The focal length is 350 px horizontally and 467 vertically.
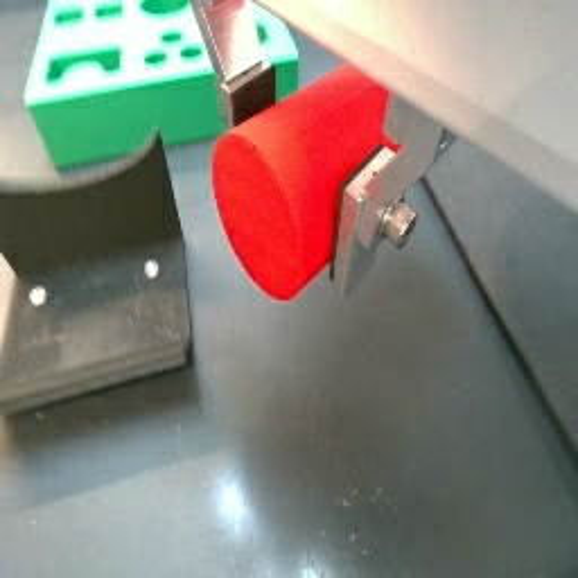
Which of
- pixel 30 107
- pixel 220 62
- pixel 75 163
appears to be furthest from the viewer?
pixel 75 163

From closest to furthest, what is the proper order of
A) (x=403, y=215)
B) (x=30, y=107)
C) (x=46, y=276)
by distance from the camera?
(x=403, y=215)
(x=46, y=276)
(x=30, y=107)

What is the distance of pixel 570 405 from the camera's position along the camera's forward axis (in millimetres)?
199

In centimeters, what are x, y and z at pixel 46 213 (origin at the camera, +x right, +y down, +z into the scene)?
(-15.5, -3.7, 22.8)

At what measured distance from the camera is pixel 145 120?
31.2 cm

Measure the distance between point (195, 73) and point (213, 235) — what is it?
0.11 m

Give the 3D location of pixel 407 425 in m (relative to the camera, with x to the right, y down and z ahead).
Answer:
(0.074, 0.061, 0.208)

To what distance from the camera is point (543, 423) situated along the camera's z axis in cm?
20.9

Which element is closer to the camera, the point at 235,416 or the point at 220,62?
the point at 220,62

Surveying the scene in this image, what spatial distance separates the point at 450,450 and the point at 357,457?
54mm

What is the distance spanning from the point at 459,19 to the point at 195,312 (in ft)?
0.69

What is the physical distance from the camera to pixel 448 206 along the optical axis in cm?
28.0

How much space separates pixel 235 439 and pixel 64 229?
0.16m

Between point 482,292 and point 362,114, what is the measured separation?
17.0 centimetres

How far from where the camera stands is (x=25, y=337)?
0.23 metres

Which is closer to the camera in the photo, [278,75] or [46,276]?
[46,276]

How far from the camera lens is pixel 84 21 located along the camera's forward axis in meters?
0.35

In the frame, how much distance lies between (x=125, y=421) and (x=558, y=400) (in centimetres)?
25.5

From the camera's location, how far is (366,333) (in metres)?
0.24

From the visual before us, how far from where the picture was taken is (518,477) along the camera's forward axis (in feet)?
0.64

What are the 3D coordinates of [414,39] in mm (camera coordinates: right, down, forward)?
(25, -35, 66)

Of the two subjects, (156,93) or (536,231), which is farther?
(156,93)

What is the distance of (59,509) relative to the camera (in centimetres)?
18.6
